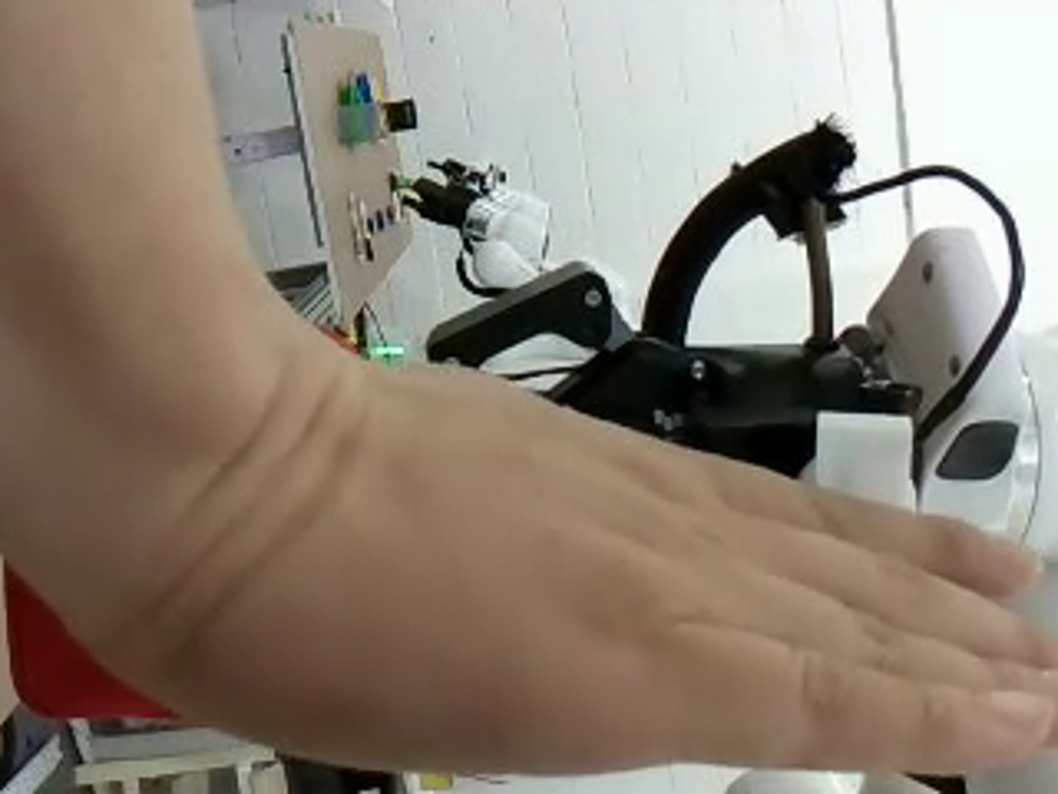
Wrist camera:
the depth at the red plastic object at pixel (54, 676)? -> I'd estimate 28.3 cm.
